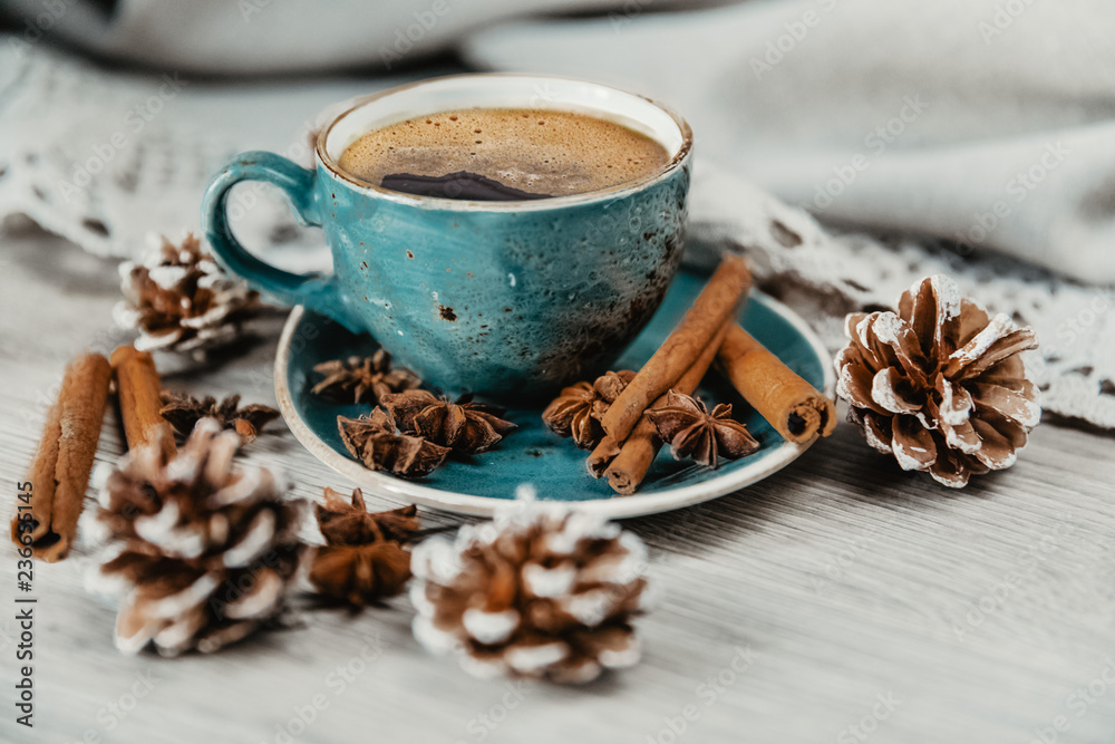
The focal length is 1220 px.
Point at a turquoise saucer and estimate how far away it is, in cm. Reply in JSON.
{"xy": [534, 437], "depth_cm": 31.7}
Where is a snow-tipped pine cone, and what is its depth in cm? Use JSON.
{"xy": [533, 596], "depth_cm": 24.1}
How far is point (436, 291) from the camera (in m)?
0.297
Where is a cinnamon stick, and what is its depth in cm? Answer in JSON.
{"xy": [67, 459], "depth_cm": 29.9}
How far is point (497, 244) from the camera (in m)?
0.286
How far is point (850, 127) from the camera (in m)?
0.387
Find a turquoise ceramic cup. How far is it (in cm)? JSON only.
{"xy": [480, 252], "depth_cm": 28.8}
